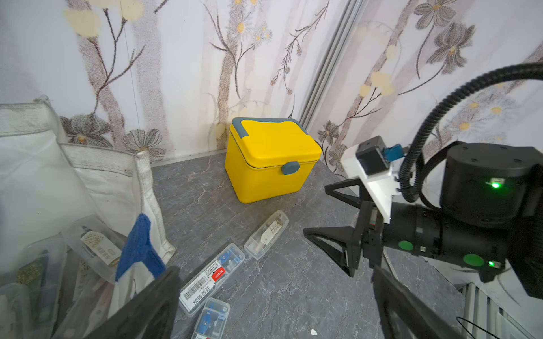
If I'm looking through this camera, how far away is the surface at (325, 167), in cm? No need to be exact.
71
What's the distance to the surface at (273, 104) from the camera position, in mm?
668
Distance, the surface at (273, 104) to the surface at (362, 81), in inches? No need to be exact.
12
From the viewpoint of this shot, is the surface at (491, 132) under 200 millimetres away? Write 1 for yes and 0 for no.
0
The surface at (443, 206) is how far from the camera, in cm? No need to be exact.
20
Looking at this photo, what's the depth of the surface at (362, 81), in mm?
636
